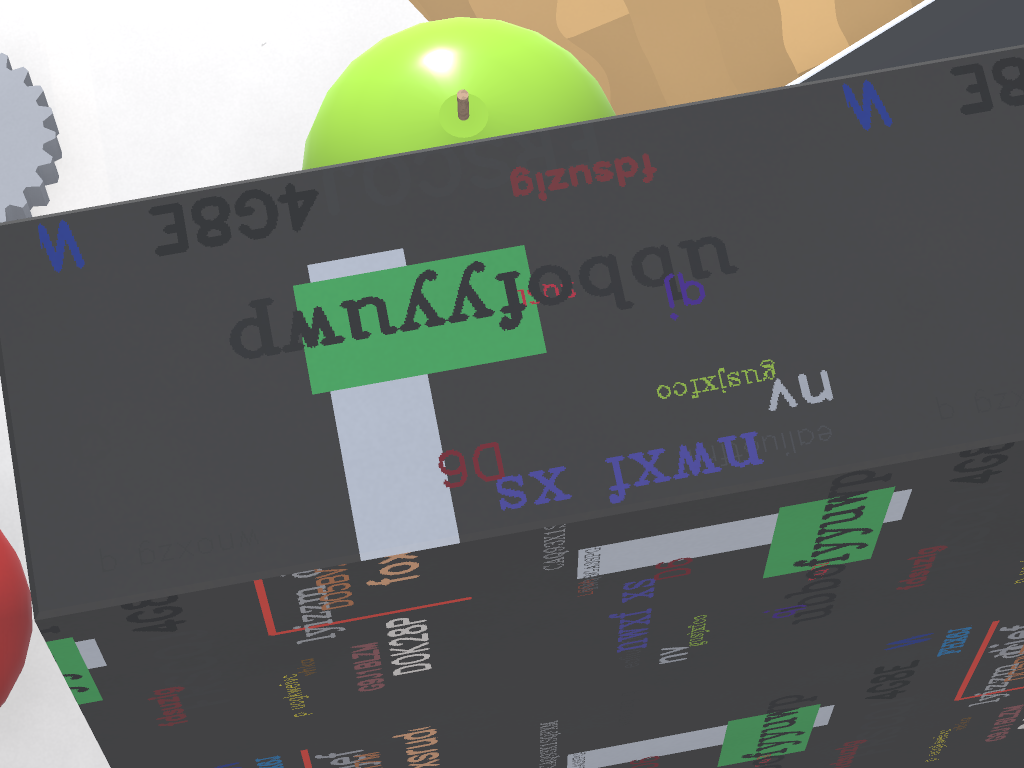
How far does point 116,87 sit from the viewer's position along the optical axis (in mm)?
753

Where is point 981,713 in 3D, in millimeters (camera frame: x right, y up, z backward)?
(83, -58, -545)

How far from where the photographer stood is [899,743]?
0.55 meters

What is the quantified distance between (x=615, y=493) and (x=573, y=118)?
0.945 feet

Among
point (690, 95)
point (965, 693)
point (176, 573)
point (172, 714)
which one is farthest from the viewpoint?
point (690, 95)

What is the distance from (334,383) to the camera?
0.41 m

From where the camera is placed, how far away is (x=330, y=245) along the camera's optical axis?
1.356 feet

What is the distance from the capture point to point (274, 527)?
0.40 meters

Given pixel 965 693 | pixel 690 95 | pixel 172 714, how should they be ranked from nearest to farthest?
pixel 172 714, pixel 965 693, pixel 690 95

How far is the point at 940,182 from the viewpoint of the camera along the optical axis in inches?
16.39

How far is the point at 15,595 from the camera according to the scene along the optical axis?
2.184ft

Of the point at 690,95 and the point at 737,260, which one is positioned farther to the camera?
the point at 690,95

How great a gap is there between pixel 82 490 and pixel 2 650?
26.8cm

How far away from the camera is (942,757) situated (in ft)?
1.88

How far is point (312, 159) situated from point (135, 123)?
7.7 cm

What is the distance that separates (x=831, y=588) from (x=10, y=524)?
30.7 cm

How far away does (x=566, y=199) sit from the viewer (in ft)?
1.36

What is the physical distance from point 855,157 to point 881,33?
1.114ft

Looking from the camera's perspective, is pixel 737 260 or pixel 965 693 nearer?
pixel 737 260

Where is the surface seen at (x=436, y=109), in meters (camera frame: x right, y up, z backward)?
(-0.017, 0.060, -0.673)

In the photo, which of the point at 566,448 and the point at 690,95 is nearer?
the point at 566,448

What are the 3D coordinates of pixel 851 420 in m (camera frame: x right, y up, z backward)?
(0.045, -0.005, -0.404)

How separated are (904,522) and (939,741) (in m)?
0.14
